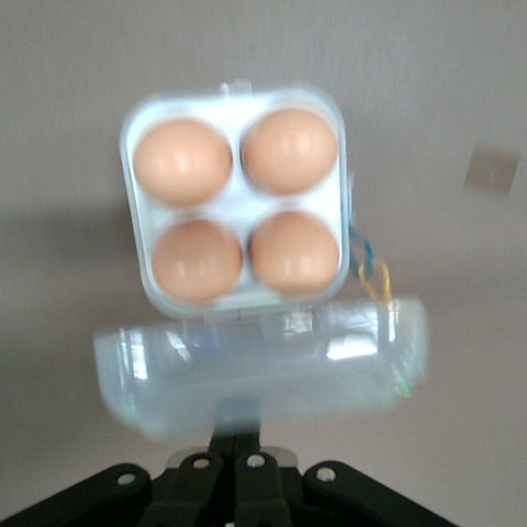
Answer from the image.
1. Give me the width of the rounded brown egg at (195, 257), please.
Around 1.7 inches.
